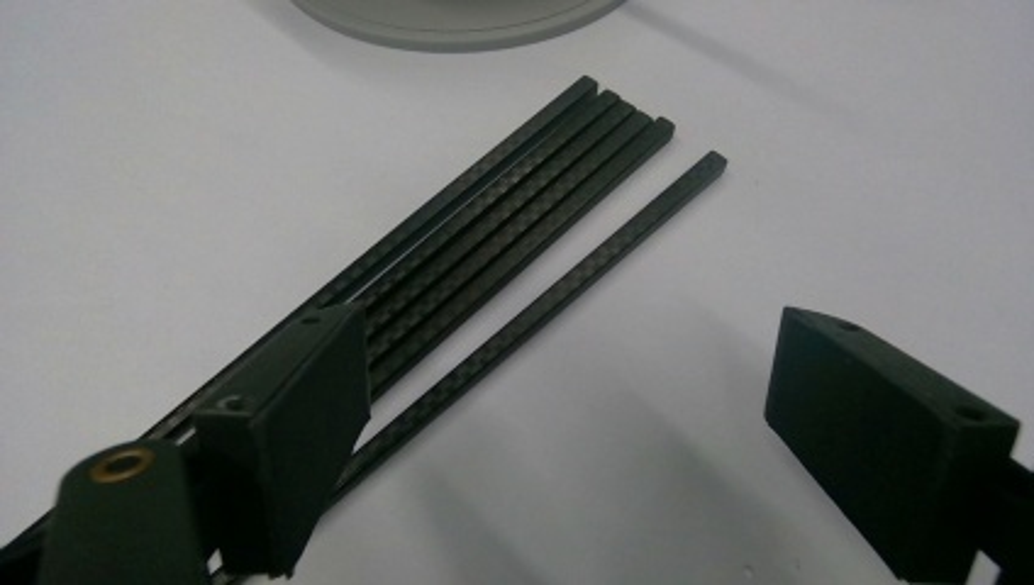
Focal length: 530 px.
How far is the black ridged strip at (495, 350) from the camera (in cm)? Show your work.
Physical size ≈ 13.2 cm
Edges: (340, 482), (723, 157)
Apparent size = √((723 − 340)² + (482 − 157)²) = 502 px
Depth = focal length × physical size / apparent size = 530 × 13.2 / 502 = 13.9 cm
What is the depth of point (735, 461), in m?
0.12
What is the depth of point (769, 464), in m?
0.12
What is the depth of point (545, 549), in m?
0.11
